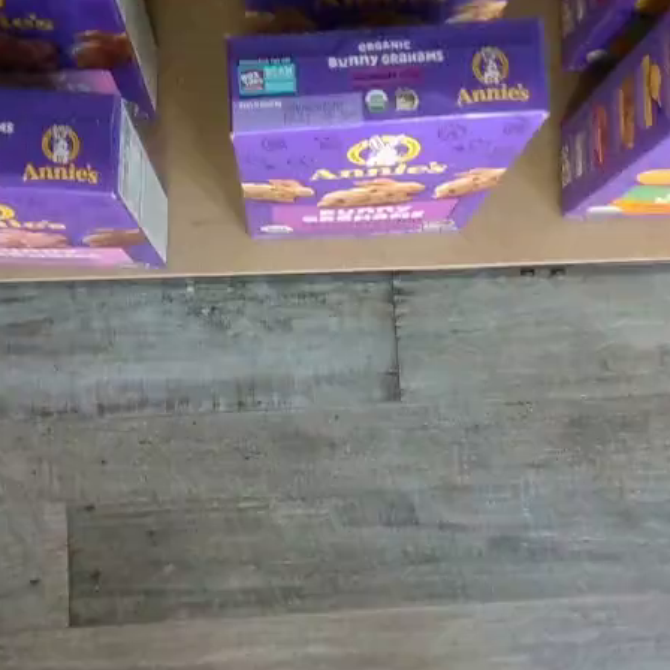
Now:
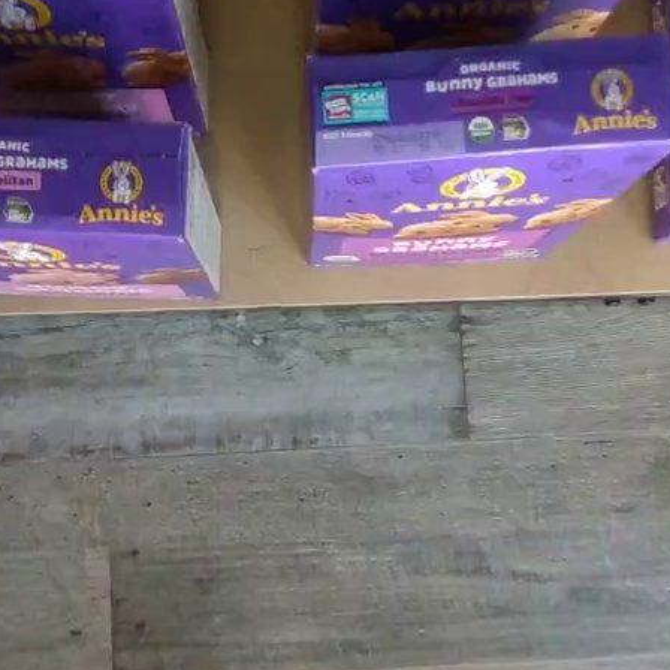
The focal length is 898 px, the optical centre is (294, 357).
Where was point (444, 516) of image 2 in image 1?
[378, 472]
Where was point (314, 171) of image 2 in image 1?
[232, 137]
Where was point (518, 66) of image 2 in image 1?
[408, 45]
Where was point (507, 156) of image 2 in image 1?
[400, 124]
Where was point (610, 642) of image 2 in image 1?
[529, 586]
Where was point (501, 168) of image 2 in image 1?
[397, 135]
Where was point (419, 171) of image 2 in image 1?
[325, 138]
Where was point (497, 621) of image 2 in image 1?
[425, 568]
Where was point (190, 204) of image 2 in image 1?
[124, 166]
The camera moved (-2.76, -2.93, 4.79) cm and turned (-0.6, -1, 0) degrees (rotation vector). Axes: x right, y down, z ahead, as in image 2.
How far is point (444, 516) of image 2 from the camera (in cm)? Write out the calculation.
Match in image 1: (378, 472)
Lens distortion: small
Without the rotation = (378, 472) rotated by (0.6, 1, 0) degrees = (394, 463)
Parallax in y = 463 - 516 = -53 px
Pixels from centre = 463 - 357 = 106 px
Depth = (focal length * move down - pixels from centre * move ahead) / parallax = (898 * (-2.93) - 106 * 4.79) / (-53) = (-2631.14 - 507.74) / (-53) = -3138.88 / (-53) = 59.2 cm
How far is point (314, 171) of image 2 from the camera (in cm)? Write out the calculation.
Match in image 1: (232, 137)
Lens distortion: small
Without the rotation = (232, 137) rotated by (0.6, 1, 0) degrees = (248, 127)
Parallax in x = 248 - 314 = -66 px
Pixels from centre = 248 - 294 = -46 px
Depth = (focal length * move right - pixels from centre * move ahead) / parallax = (898 * (-2.76) - (-46) * 4.79) / (-66) = (-2478.48 - (-220.34)) / (-66) = -2258.14 / (-66) = 34.2 cm
